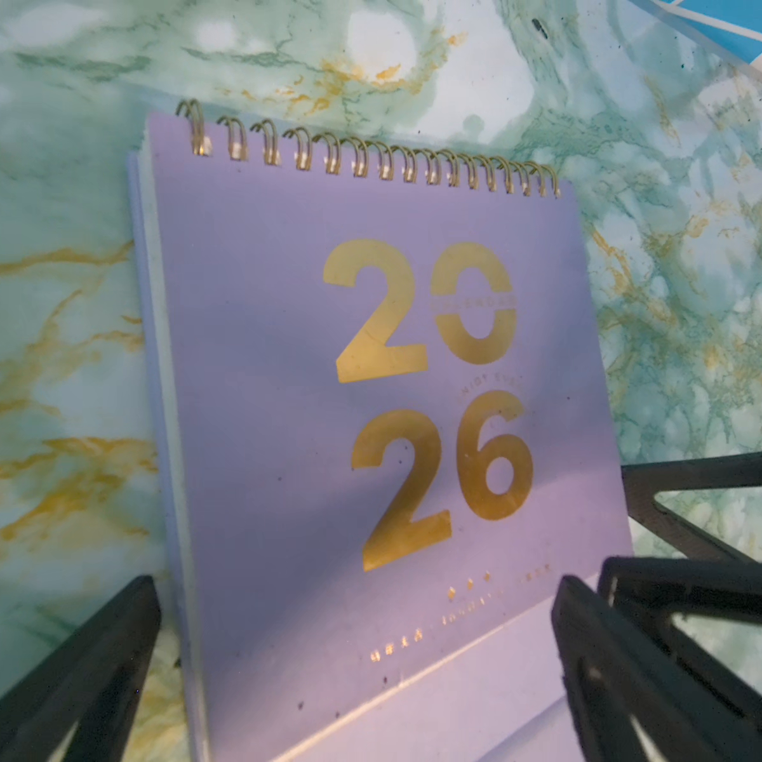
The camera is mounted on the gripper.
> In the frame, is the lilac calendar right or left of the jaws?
right
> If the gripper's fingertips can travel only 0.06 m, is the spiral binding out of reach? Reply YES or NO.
YES
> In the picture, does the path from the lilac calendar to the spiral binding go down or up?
up
